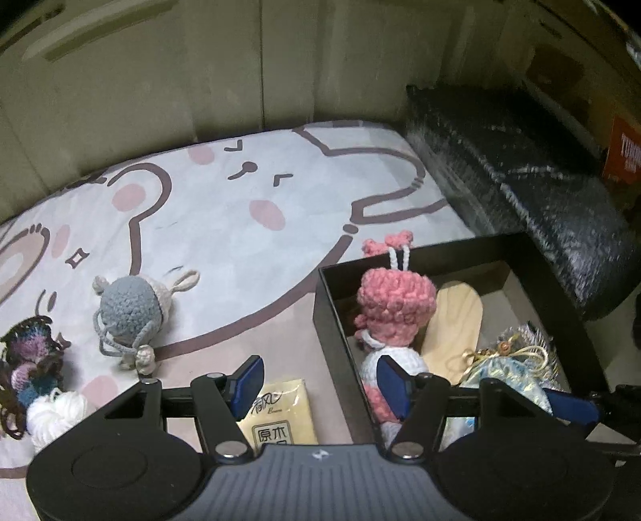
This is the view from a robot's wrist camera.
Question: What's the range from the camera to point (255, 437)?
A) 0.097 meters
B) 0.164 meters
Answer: B

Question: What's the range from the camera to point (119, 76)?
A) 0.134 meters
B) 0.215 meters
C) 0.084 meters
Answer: B

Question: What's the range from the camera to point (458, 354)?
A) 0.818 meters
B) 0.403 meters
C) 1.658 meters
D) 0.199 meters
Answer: D

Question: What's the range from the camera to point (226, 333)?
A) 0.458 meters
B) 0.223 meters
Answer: B

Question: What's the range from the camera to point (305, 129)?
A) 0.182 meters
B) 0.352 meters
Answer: B

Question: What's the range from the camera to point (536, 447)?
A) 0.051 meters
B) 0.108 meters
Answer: A

